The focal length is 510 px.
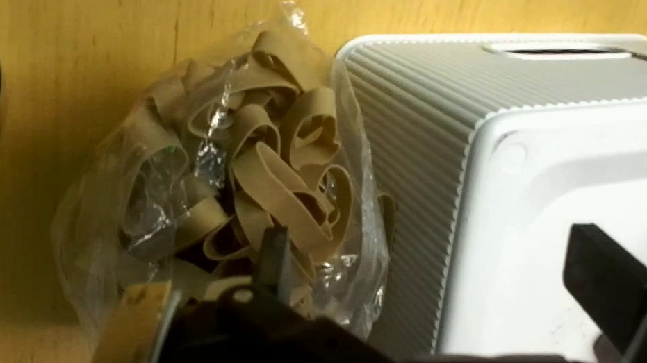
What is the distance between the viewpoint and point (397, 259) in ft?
0.903

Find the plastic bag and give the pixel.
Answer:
(103,247)

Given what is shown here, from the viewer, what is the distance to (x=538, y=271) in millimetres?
257

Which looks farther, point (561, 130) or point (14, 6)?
point (14, 6)

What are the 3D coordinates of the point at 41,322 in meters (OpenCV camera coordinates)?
(-0.193, 0.097, 0.353)

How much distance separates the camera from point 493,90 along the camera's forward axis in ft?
0.791

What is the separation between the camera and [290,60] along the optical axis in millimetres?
214

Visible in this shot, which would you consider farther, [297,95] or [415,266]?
[415,266]

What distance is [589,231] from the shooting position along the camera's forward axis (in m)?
0.144

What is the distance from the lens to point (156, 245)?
206mm

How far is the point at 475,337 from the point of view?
0.255m

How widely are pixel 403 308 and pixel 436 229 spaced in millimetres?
57

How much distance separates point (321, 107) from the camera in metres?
0.210

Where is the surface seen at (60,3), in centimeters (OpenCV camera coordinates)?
(-14.3, -9.7, 28.4)

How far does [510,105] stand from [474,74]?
0.170 ft

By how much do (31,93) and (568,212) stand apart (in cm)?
29.9

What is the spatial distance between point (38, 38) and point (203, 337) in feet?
0.820
